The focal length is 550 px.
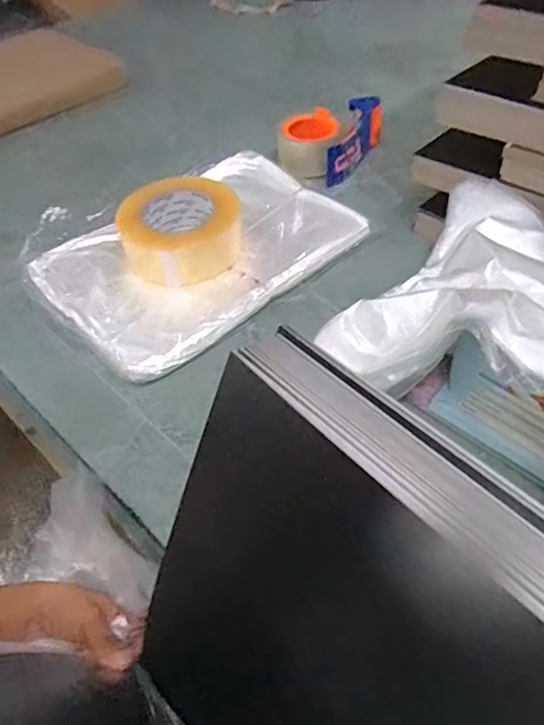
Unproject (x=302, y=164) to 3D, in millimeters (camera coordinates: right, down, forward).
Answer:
(42, -274, 762)

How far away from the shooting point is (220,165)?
742 millimetres

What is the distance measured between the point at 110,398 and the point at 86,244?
0.217 metres

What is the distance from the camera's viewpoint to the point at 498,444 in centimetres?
45.6

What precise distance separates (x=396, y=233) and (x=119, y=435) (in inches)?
15.67

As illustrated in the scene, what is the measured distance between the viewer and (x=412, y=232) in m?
0.662

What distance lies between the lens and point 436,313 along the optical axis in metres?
0.415

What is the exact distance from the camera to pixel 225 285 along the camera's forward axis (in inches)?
23.48

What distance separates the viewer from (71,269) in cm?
61.9

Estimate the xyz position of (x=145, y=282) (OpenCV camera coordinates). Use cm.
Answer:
(-13.7, -8.6, 59.5)

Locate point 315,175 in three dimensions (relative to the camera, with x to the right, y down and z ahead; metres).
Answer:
(0.061, -0.263, 0.773)

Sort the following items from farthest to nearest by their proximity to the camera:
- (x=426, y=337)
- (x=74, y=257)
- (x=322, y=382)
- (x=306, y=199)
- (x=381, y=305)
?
(x=306, y=199)
(x=74, y=257)
(x=381, y=305)
(x=426, y=337)
(x=322, y=382)

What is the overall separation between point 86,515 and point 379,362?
0.274 meters

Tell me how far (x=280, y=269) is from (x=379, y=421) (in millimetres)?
361

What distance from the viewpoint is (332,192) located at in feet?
2.467

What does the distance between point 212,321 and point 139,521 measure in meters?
0.215

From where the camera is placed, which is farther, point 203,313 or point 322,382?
point 203,313

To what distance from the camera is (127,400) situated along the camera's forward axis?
0.522 metres

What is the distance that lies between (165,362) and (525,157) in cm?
40.0

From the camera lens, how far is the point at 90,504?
445 millimetres

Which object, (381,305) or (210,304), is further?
(210,304)

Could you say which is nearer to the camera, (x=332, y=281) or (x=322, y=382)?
(x=322, y=382)

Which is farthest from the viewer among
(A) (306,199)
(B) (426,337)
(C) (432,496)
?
(A) (306,199)
